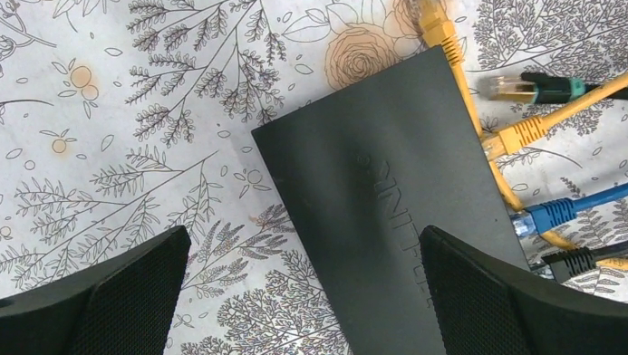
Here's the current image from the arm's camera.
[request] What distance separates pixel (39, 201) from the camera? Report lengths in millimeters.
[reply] Maybe 230 millimeters.
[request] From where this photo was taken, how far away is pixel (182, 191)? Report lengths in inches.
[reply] I'd say 8.8 inches.
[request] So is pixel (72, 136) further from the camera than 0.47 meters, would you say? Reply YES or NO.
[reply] NO
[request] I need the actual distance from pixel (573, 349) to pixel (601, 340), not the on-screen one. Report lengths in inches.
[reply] 0.3 inches or so.
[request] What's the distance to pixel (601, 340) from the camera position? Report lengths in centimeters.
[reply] Looks like 5.7 centimeters.
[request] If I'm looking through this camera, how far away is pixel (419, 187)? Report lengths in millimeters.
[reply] The camera is 190 millimeters from pixel (419, 187).
